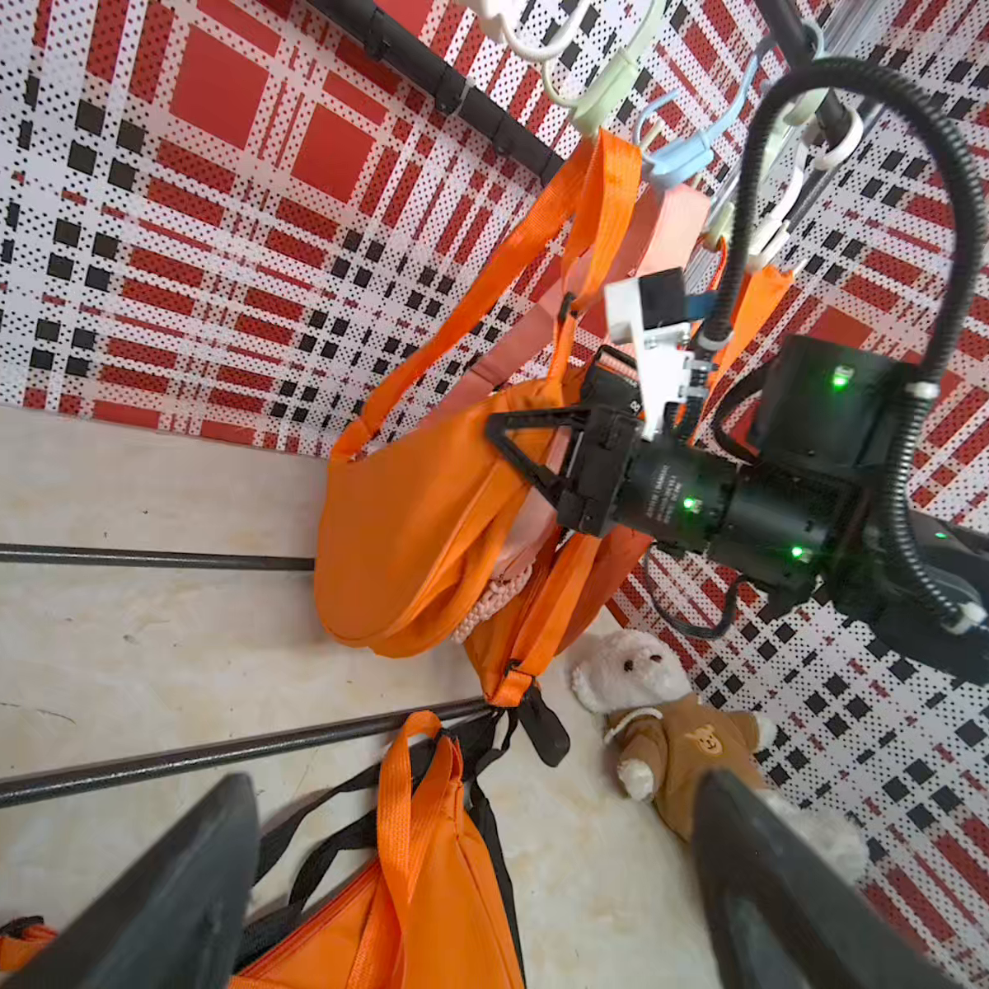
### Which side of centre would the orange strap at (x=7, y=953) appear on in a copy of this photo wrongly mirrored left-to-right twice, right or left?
left

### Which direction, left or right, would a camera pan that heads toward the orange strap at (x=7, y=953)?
left

